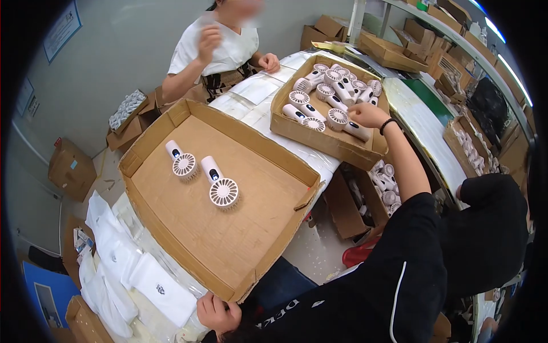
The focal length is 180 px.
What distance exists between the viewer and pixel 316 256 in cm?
102.2

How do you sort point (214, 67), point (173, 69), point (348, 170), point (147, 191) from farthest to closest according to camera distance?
point (348, 170)
point (214, 67)
point (173, 69)
point (147, 191)

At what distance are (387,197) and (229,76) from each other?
2.934 ft

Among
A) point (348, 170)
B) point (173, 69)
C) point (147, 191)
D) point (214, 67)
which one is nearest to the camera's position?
point (147, 191)

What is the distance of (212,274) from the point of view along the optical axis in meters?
0.31

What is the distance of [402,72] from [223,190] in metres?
1.25

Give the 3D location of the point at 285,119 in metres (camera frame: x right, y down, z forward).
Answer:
(0.030, -0.143, 0.400)

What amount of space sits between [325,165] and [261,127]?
203 mm

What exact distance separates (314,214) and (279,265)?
0.66 meters

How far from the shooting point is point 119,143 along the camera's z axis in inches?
47.54

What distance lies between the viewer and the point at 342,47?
75.0cm

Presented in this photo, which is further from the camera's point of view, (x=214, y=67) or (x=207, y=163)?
(x=214, y=67)

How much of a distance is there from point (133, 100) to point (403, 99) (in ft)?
6.61

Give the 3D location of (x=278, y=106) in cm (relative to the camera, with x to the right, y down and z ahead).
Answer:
(1.4, -20.6, 46.2)

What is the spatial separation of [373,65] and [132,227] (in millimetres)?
1280

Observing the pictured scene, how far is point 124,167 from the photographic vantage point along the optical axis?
363 mm

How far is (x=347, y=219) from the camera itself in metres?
0.81

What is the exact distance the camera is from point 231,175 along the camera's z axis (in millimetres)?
409

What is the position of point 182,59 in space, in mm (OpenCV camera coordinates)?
(-326, -434, 458)

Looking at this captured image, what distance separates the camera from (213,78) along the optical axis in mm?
645

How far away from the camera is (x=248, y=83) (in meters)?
0.57

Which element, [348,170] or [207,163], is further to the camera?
[348,170]
